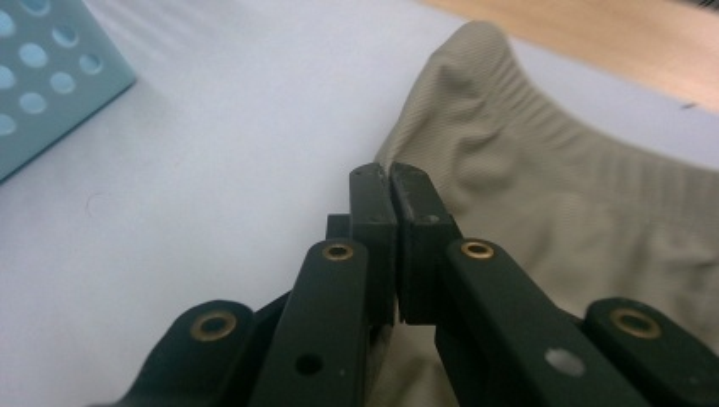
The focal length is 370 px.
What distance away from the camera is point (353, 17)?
8.25 inches

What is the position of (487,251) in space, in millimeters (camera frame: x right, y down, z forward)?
(26, 10, 74)

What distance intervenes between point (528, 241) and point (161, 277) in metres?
0.141

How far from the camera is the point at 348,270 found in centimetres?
6.9

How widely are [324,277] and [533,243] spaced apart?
0.094m

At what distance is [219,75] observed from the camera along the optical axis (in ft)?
0.651

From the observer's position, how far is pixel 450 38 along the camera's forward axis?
0.176 meters

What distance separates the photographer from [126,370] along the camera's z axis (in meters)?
0.131

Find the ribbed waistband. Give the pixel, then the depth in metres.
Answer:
(594,161), 0.149 metres

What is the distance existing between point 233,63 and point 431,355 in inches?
6.99

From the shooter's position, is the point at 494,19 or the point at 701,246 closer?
the point at 701,246

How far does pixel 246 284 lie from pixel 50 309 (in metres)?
0.080

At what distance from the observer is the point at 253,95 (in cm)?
18.8

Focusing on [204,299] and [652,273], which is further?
[204,299]

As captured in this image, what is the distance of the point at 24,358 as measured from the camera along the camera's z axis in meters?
0.137

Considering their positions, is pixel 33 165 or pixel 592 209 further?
pixel 33 165

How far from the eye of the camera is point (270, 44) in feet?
0.676

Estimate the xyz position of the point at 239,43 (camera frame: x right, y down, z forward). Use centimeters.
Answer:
(-6.8, -9.1, 20.9)
